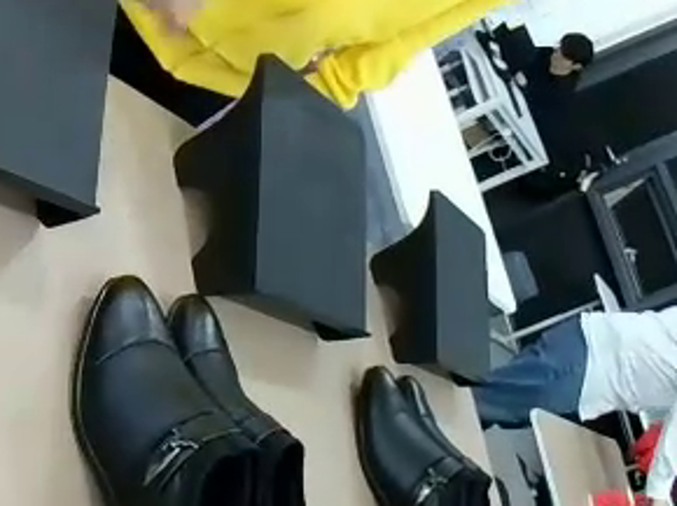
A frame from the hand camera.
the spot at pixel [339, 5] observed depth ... 37 in
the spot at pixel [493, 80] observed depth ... 160 in
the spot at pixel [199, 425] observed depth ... 21 in
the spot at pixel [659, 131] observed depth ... 182 in
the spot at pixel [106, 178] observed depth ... 28 in
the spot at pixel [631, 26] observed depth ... 181 in
